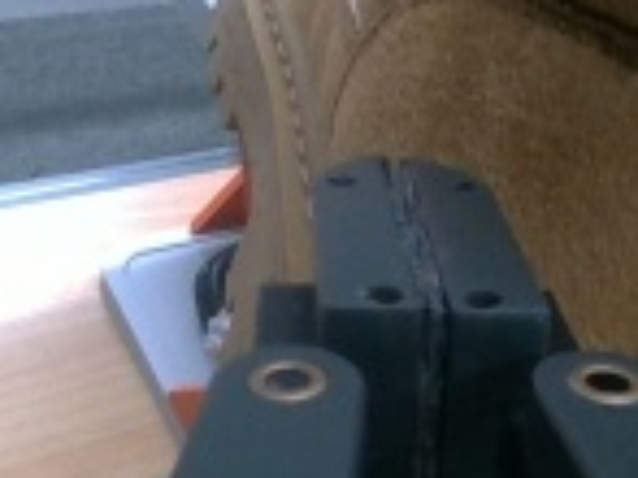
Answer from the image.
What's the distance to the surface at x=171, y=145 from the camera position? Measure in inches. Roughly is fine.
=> 58
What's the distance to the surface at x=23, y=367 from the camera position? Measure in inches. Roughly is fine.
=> 15
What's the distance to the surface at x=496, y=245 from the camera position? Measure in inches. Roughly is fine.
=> 4
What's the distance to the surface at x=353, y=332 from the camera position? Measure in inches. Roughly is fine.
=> 3
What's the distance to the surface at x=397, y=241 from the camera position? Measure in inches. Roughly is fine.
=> 4
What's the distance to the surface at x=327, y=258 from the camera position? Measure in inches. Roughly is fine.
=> 4
